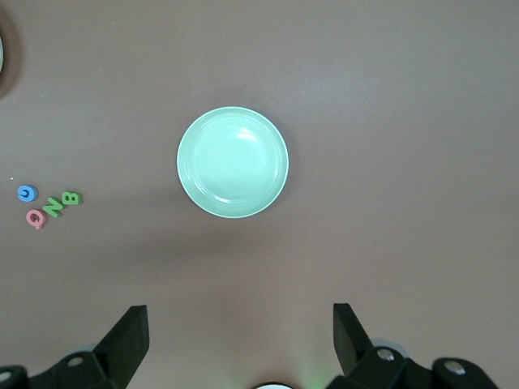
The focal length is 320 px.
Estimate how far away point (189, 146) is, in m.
0.563
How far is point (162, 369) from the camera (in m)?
0.668
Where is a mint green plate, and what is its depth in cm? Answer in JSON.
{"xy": [233, 154], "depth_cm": 57.5}
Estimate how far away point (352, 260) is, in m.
0.615
